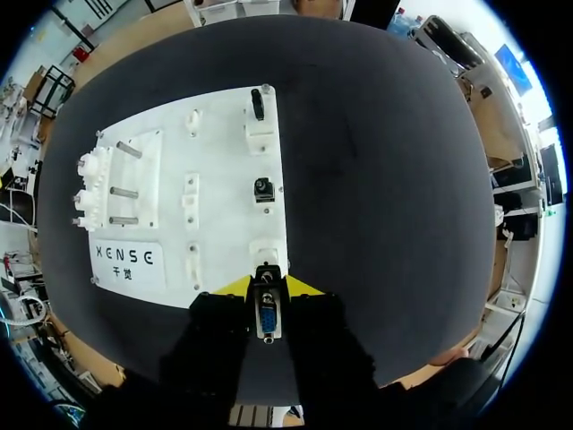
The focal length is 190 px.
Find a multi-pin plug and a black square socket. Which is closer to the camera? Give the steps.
Multi-pin plug: pixel (266, 319), depth: about 9.8 cm
Black square socket: pixel (261, 188), depth: about 16.1 cm
Compare the depths: 9.8 < 16.1
Closer to the camera: multi-pin plug
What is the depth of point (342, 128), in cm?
19.8
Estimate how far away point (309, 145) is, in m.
0.197
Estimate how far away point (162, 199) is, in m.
0.184
